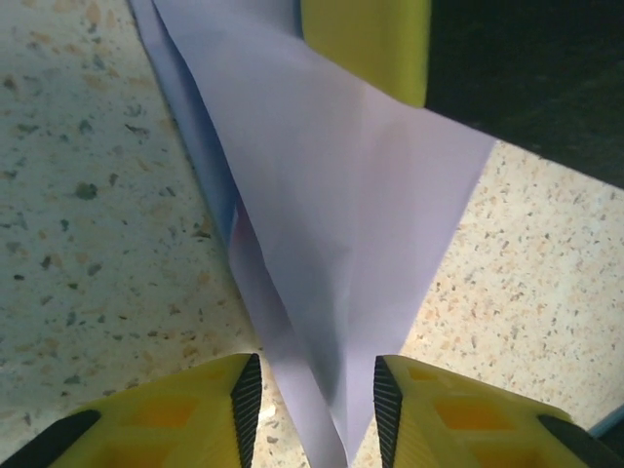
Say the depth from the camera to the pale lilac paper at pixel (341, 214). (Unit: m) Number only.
0.103
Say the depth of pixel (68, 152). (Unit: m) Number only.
0.071
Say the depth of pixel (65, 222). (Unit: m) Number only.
0.074
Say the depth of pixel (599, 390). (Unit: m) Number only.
0.223
